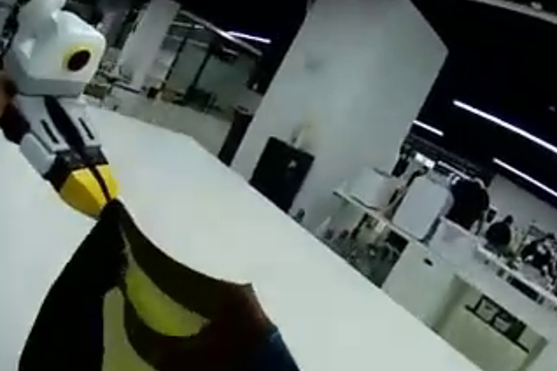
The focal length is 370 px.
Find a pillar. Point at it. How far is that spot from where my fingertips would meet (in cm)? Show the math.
Where the fingertips would meet: at (325, 357), depth ~ 12.8 cm
Pillar: at (349, 90), depth ~ 276.4 cm
Ahead = object depth - fingertip depth = 276.4 - 12.8 = 263.6 cm
Right of the fingertips ~ 41.1 cm
Down from the fingertips ~ -96.8 cm
Distance = sqrt(ahead**2 + right**2 + down**2) = sqrt(263.6**2 + 41.1**2 + (-96.8)**2) = 283.8 cm
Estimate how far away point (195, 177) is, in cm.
129.4
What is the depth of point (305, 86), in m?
3.011
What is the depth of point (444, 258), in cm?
223.1
